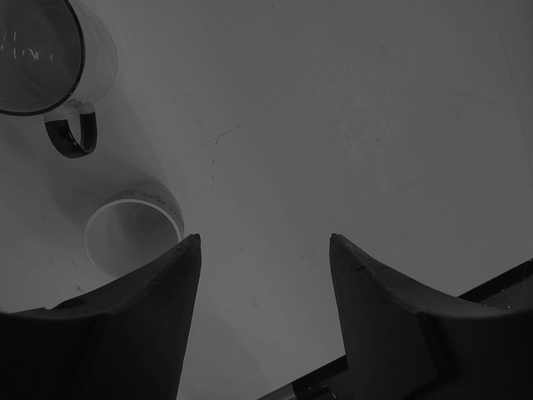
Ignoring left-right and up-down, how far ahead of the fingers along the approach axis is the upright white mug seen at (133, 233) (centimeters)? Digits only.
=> 8.5
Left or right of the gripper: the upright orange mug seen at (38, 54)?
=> left
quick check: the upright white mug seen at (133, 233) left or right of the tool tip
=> left
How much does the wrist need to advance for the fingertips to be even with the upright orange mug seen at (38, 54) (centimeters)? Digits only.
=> 17.9
